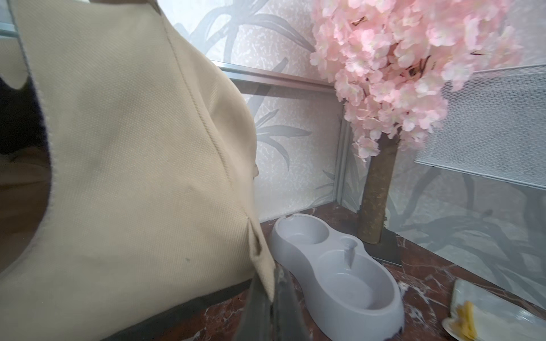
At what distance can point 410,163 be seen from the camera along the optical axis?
1.868 feet

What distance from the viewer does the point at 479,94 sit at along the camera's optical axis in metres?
0.412

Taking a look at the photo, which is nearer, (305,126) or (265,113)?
(265,113)

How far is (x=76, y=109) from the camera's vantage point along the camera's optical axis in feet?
0.274

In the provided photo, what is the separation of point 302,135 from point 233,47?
31.2cm

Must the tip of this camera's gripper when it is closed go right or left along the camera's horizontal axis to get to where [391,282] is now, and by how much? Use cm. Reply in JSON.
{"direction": "right", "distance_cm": 20.1}

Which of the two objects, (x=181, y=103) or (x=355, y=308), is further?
(x=355, y=308)

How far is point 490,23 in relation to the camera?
29.2 cm

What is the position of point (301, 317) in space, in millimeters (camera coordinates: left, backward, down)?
(-10, -64, 47)

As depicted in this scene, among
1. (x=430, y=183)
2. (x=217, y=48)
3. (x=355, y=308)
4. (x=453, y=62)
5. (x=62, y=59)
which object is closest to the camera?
(x=62, y=59)

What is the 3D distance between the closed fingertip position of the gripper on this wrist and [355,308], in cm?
25.5

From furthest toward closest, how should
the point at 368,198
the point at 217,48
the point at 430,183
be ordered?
the point at 430,183, the point at 368,198, the point at 217,48

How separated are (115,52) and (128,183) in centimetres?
6.2

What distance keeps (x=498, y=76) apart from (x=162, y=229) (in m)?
0.613

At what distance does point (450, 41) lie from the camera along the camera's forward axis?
10.96 inches

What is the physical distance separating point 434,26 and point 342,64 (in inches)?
5.30

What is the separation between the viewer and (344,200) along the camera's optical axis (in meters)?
0.769

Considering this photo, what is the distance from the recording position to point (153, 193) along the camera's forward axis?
0.088 metres

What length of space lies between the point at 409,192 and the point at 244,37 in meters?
0.619

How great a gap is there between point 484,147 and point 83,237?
650mm

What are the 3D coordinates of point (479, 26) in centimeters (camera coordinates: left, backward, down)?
(-31.1, -28.5, -20.0)

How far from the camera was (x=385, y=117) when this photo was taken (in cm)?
37.7

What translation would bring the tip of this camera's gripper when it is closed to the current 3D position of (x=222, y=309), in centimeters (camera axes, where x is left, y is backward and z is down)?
(8.2, -22.2, 16.7)

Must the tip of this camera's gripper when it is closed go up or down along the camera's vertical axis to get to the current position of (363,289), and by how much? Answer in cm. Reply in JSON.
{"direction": "down", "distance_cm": 15.7}

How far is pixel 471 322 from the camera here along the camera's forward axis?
0.298 meters

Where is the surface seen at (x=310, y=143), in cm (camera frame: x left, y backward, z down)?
(-13.3, -66.5, -8.3)

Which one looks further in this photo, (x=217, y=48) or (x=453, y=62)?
(x=217, y=48)
